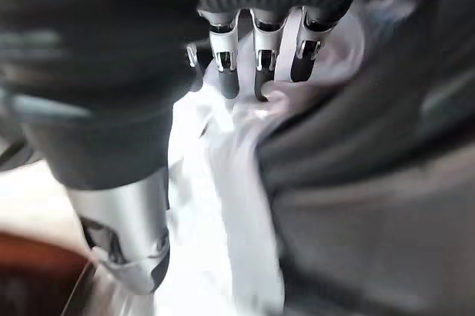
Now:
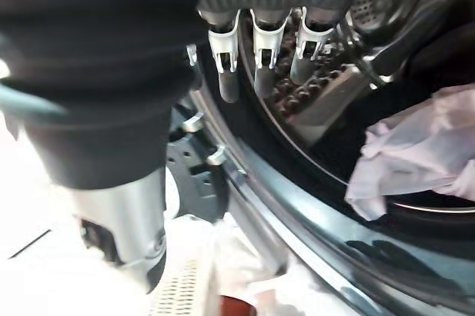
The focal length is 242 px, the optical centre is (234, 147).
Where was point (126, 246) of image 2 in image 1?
on the gripper
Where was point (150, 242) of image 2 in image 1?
on the gripper
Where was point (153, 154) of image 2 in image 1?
on the gripper
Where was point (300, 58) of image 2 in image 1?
on the gripper
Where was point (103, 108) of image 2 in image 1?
on the gripper
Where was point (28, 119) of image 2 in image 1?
on the gripper
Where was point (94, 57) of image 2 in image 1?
on the gripper
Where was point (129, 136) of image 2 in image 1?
on the gripper
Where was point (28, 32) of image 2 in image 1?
on the gripper
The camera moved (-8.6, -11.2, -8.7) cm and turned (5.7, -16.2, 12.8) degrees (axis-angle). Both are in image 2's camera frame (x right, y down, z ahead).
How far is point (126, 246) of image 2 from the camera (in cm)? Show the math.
Match in image 1: it moves with the camera, so can't triangulate
Estimated depth ≈ 7.8 cm
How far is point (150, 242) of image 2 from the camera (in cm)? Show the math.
Match in image 1: it moves with the camera, so can't triangulate
Estimated depth ≈ 8.3 cm
